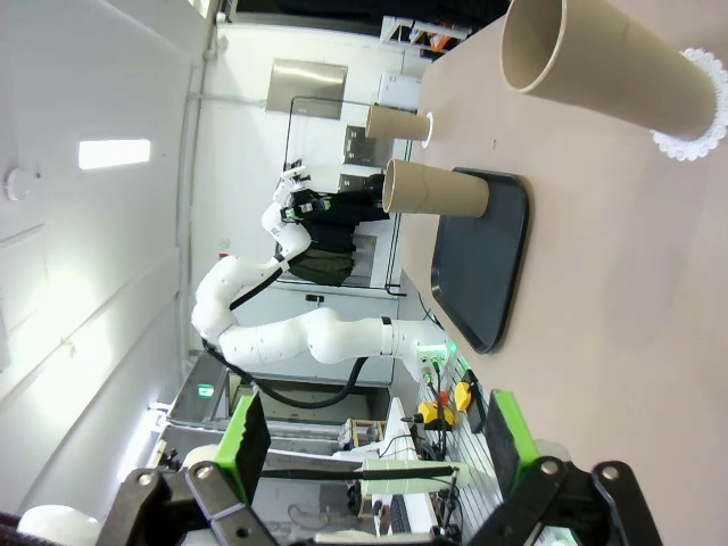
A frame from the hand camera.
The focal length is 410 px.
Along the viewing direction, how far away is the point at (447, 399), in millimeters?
1068 mm

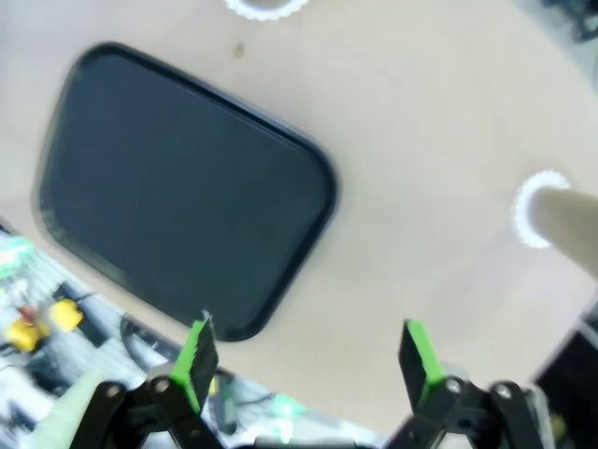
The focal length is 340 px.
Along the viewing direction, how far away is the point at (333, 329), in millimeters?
397 mm

